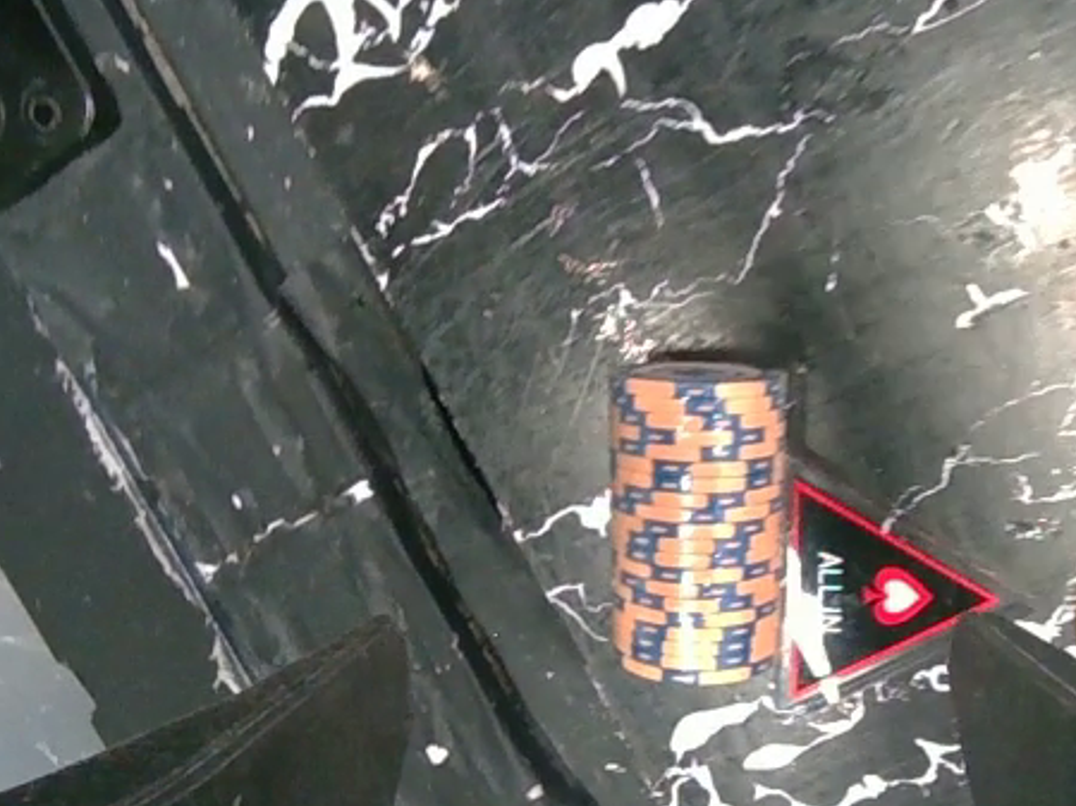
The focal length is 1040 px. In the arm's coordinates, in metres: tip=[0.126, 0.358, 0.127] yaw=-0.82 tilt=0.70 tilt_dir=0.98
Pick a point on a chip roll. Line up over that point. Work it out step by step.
Chip roll: pixel (706, 524)
Going straight down, the gripper lands at: (748, 514)
Gap right in the image ≈ -0.008 m
Gap up in the image ≈ -0.002 m
Image right, in the arm's axes = (cos(yaw), sin(yaw)) = (cos(-0.82), sin(-0.82)) = (0.682, -0.731)
Image up, in the arm's axes = (-sin(yaw), cos(yaw)) = (0.731, 0.682)
Move = gap right × image right + gap up × image up = -0.008 × (0.682, -0.731) + (-0.002) × (0.731, 0.682) = (-0.007, 0.004) m
Target = tip + move = (0.126, 0.358) + (-0.007, 0.004) = (0.119, 0.362) m
Distance to move = √((-0.007)² + 0.004²) = 0.008 m
Lined up before moving (within 0.02 m)? 0.008 < 0.02, so yes
